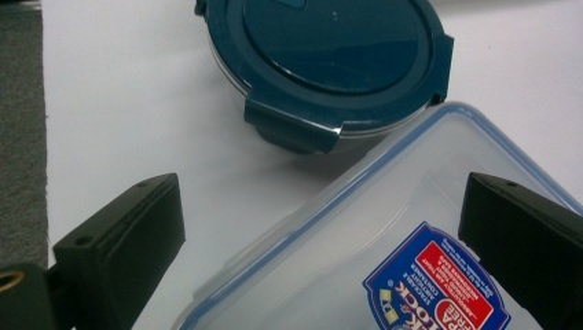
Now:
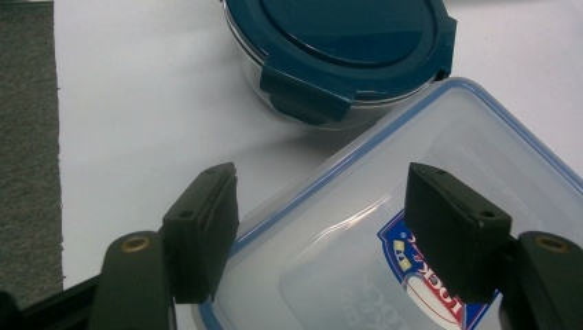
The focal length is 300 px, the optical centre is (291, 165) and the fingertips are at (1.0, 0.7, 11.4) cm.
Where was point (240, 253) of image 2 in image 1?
[217, 308]
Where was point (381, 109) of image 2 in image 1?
[374, 137]
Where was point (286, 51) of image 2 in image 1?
[271, 82]
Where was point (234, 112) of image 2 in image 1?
[224, 136]
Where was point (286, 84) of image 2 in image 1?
[270, 117]
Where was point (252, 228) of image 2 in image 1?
[232, 278]
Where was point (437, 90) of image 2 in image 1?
[432, 116]
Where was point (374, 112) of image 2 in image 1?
[367, 139]
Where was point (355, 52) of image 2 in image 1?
[345, 79]
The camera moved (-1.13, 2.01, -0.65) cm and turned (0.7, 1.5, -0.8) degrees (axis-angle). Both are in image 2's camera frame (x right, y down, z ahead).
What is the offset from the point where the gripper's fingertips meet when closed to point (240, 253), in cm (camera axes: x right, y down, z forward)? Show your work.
Match in image 1: (217, 308)
Lens distortion: small
Without the rotation = (217, 308) rotated by (-0.7, -1.5, 0.8) degrees = (206, 312)
Parallax in y = 312 − 253 = 59 px
Pixels from centre = 312 − 165 = 147 px
Depth = (focal length × move down − pixels from centre × move ahead) / parallax = (300 × 2.01 − 147 × (-0.65)) / 59 = (603 − (-95.55)) / 59 = 698.55 / 59 = 11.8 cm
Right of the camera = (x − centre x) × depth / focal length = (240 − 291) × 11.8 / 300 = -2.0 cm
Down from the camera = (y − centre y) × depth / focal length = (253 − 165) × 11.8 / 300 = 3.5 cm
From the fingertips = (right, down, depth) − fingertips = (-2.0, 3.5, 11.8) − (1.0, 0.7, 11.4) = (-3.0, 2.8, 0.4) cm
If I closed now, would that point be between the fingertips? no
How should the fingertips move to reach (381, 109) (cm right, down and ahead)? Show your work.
Match in image 1: (374, 137)
Lens distortion: small
Without the rotation = (374, 137) rotated by (-0.7, -1.5, 0.8) degrees = (366, 142)
Parallax in y = 142 − 109 = 33 px
Pixels from centre = 142 − 165 = -23 px
Depth = (focal length × move down − pixels from centre × move ahead) / parallax = (300 × 2.01 − (-23) × (-0.65)) / 33 = (603 − 14.95) / 33 = 588.05 / 33 = 17.8 cm
Right of the camera = (x − centre x) × depth / focal length = (381 − 291) × 17.8 / 300 = 5.3 cm
Down from the camera = (y − centre y) × depth / focal length = (109 − 165) × 17.8 / 300 = -3.3 cm
From the fingertips = (right, down, depth) − fingertips = (5.3, -3.3, 17.8) − (1.0, 0.7, 11.4) = (4.3, -4.0, 6.4) cm
If I closed now, would that point be between the fingertips? no
